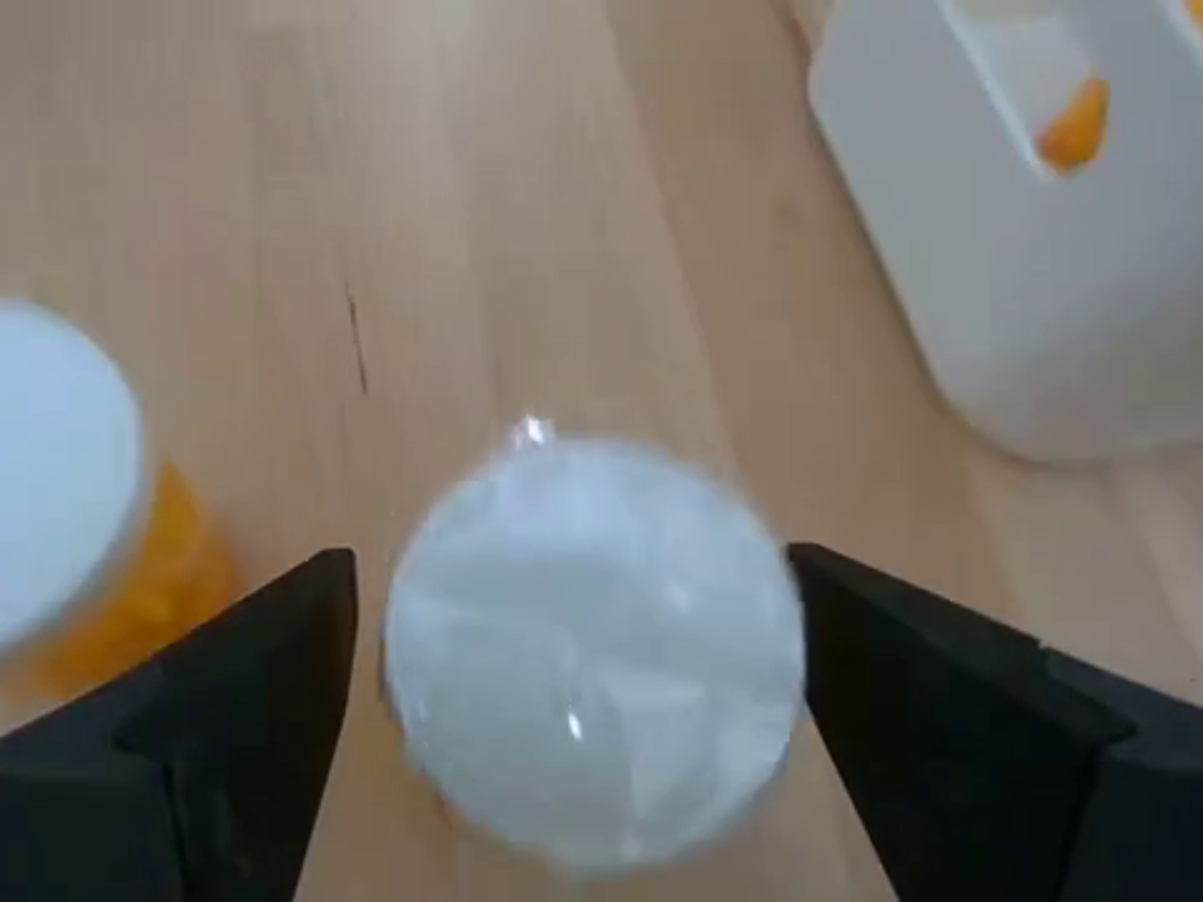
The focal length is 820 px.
1. How wide does the white-capped bottle @ column 600, row 655 measure? Round it.
I'd estimate 5 centimetres.
2. Estimate how far from the lens the white-capped bottle @ column 600, row 655 is. Round it.
About 9 centimetres from the camera.
